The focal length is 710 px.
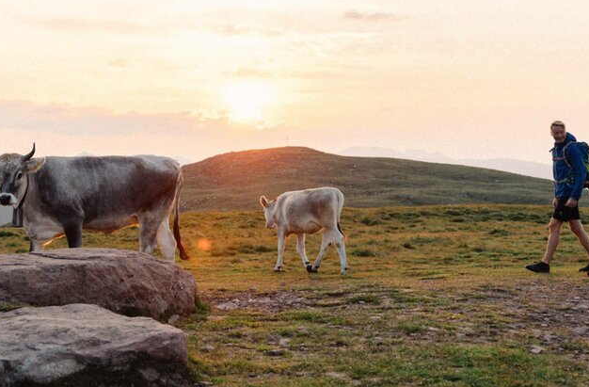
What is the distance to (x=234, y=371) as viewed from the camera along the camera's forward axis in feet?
28.7

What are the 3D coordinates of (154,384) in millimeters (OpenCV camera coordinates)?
(-1515, 2082, 7928)

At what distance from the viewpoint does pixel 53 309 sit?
30.6 ft

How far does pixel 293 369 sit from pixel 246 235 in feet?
83.1

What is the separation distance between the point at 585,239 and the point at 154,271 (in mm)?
10953

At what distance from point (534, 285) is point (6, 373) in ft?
38.2

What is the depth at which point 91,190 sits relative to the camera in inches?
619

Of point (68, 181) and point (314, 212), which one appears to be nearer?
point (68, 181)

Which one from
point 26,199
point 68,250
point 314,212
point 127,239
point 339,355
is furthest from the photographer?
point 127,239

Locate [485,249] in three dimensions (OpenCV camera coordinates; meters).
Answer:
(7.27, 2.11, 26.57)

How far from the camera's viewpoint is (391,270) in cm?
2058

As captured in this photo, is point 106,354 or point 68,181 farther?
point 68,181

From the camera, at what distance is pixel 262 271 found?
20784 mm

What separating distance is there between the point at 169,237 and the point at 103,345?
923 centimetres

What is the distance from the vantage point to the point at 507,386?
25.9 feet

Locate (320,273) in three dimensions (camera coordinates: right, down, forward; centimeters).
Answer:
(72, 219, 1952)

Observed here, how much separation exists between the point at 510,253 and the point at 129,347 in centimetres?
1986

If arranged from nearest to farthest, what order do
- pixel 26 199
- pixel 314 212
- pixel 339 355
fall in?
pixel 339 355
pixel 26 199
pixel 314 212

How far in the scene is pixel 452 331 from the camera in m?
10.6

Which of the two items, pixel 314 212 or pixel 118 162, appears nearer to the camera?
pixel 118 162

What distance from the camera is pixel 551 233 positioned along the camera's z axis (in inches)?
700

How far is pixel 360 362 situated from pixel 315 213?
10.7 metres

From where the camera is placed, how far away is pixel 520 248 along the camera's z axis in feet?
87.6
